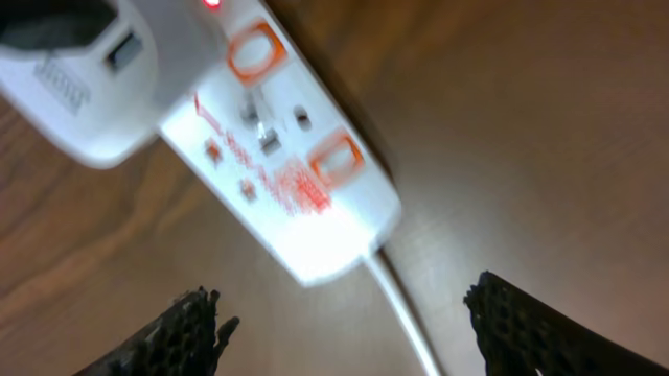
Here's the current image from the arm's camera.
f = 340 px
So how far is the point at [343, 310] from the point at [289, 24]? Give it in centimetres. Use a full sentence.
A straight line from the point at [343, 310] to the point at [289, 24] would be 16.4 centimeters long.
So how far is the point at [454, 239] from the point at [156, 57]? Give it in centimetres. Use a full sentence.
A straight line from the point at [454, 239] to the point at [156, 57] would be 16.5 centimeters long.
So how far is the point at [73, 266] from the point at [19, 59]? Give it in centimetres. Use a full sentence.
A straight line from the point at [73, 266] to the point at [19, 59] would be 15.0 centimeters long.
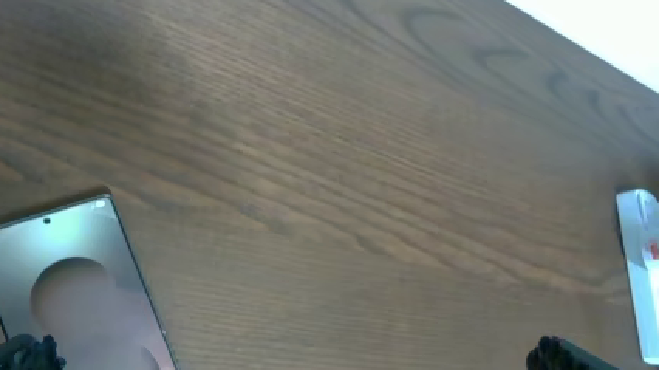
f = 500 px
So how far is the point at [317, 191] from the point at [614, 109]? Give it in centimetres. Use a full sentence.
A straight line from the point at [317, 191] to the point at [614, 109] would be 54.4 centimeters long.
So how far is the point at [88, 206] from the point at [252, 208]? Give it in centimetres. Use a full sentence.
A straight line from the point at [88, 206] to the point at [252, 208] would be 11.3 centimeters long.
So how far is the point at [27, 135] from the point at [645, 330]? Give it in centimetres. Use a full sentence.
A straight line from the point at [27, 135] to the point at [645, 330] would be 65.8 centimeters long.
